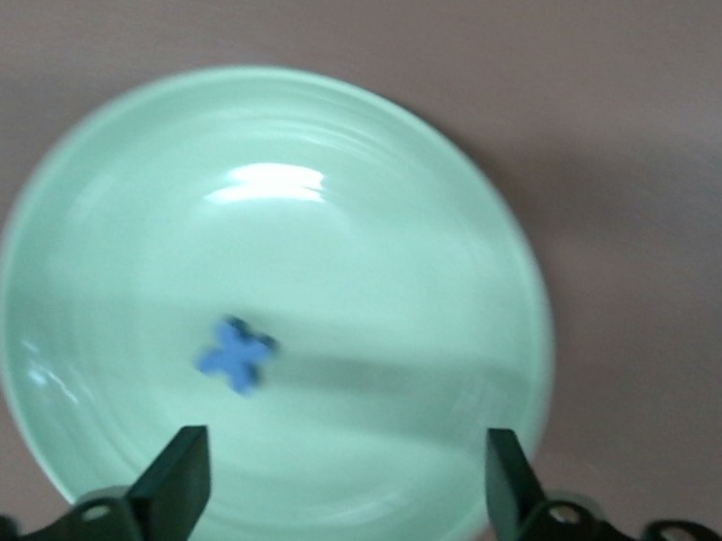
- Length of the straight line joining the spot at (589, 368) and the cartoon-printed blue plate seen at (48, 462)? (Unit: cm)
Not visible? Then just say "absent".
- absent
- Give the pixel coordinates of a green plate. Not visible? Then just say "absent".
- (491, 264)
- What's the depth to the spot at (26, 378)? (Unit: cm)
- 21.1 centimetres.
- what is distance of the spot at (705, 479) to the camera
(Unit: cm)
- 21.3 centimetres.
